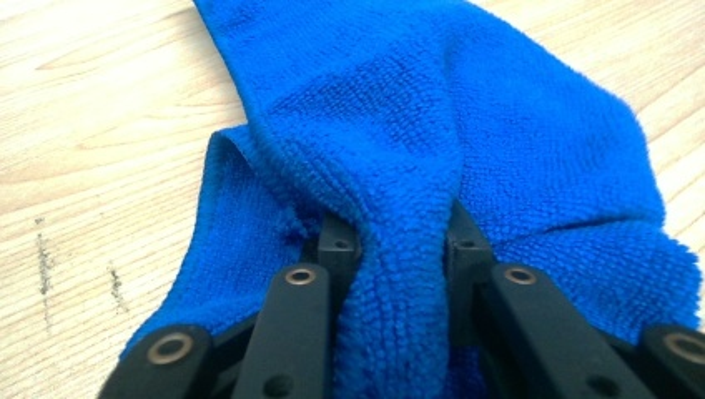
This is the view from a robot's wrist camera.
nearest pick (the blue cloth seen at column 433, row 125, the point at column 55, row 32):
the blue cloth seen at column 433, row 125
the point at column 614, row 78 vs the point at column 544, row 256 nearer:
the point at column 544, row 256
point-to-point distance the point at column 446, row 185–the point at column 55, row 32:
20 centimeters
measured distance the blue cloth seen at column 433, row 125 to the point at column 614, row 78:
10 centimeters
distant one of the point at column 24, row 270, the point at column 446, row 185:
the point at column 24, row 270
